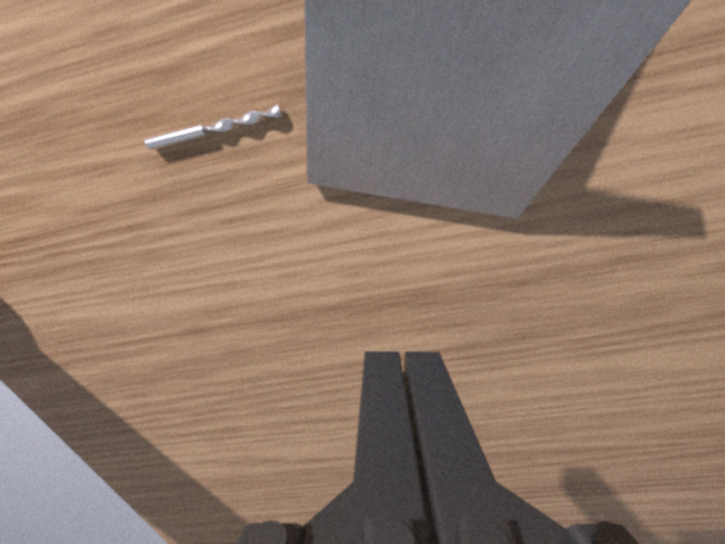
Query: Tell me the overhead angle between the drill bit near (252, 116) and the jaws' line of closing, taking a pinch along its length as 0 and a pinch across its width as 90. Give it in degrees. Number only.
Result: 14
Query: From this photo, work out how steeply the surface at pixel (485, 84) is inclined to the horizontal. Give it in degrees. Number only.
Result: 29
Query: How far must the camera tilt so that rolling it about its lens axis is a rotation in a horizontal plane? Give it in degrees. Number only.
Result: 32
